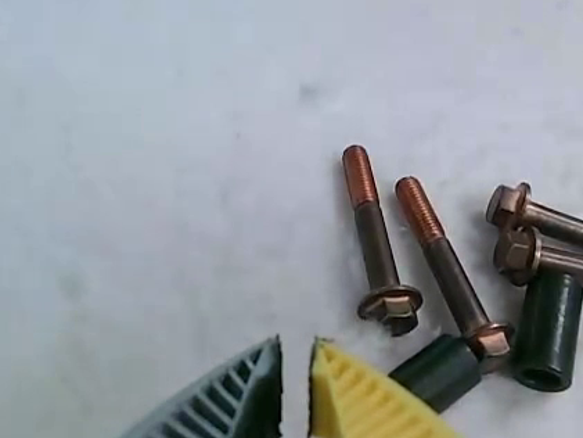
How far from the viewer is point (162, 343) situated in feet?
0.713

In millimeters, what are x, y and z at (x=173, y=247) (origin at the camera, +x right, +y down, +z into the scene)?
(-45, 11, 240)

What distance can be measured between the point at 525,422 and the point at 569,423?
0.048ft

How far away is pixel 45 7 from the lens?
32.1cm

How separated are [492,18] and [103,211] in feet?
0.699

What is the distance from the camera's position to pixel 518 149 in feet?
0.878

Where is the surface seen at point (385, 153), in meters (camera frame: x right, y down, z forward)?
(0.041, -0.028, 0.267)

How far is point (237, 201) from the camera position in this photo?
0.830ft

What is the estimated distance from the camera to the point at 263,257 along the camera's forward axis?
0.238 metres

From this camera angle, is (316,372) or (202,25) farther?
(202,25)

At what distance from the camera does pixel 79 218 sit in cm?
24.8

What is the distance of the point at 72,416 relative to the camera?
0.203 metres

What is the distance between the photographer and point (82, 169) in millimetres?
262

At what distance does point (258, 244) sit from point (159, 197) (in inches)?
1.81

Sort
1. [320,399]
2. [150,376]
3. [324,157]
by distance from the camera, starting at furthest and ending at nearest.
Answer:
[324,157]
[150,376]
[320,399]

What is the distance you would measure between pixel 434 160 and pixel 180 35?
139 millimetres

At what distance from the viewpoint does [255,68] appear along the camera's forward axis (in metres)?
0.297

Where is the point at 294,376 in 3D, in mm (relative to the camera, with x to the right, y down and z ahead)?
(1, 53, 210)

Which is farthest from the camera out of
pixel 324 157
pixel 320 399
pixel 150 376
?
pixel 324 157

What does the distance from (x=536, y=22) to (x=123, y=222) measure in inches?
8.87

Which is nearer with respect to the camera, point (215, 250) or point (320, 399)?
point (320, 399)

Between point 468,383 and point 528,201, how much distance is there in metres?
0.077
